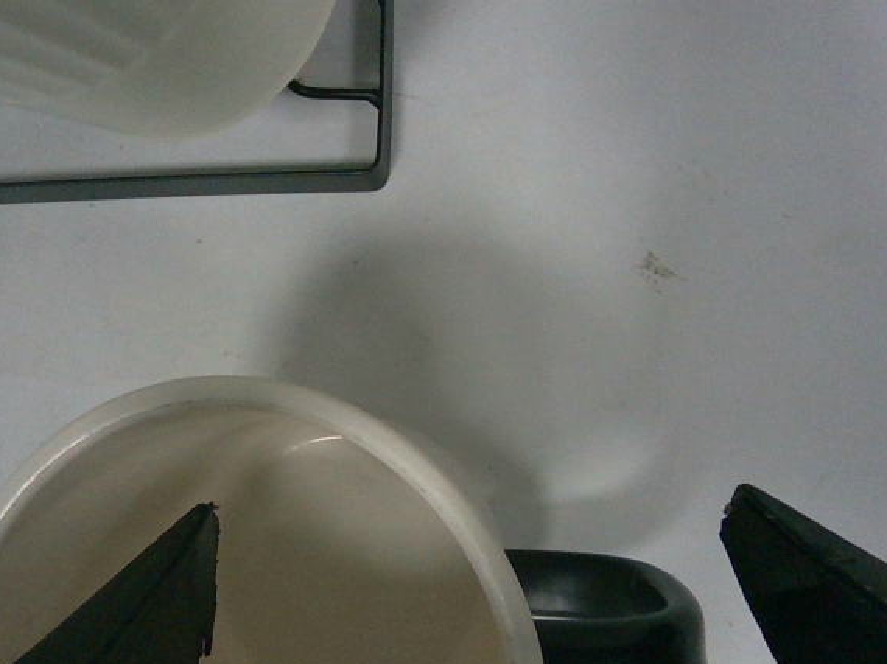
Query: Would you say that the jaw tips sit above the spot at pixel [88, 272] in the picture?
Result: no
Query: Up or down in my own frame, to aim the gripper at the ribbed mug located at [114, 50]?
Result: up
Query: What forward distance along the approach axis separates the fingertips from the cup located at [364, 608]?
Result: 1.3 inches
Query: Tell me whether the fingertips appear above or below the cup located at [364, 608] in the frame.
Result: above
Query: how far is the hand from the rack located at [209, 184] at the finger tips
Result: 5.3 inches
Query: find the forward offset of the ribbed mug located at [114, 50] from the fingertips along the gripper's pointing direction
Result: 0.8 inches
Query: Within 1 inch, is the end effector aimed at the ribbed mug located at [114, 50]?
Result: no
